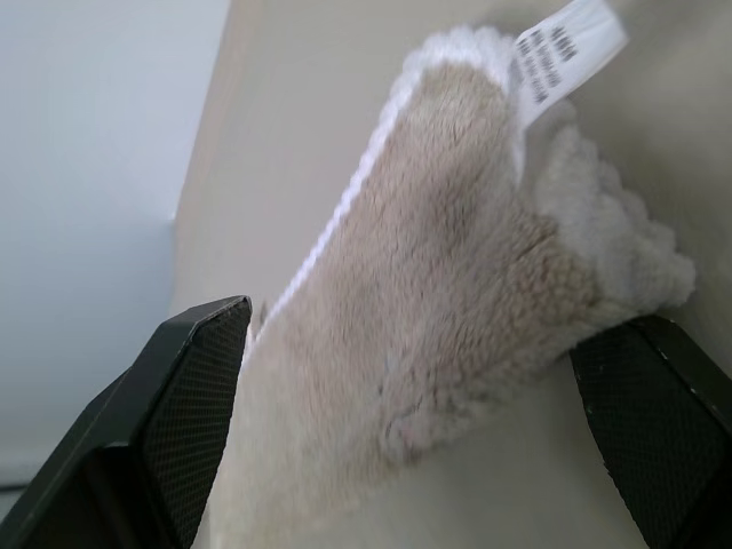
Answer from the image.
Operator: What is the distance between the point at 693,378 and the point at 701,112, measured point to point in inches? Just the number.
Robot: 2
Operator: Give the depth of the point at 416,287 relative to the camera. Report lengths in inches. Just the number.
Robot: 4
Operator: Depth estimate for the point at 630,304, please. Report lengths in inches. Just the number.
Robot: 3
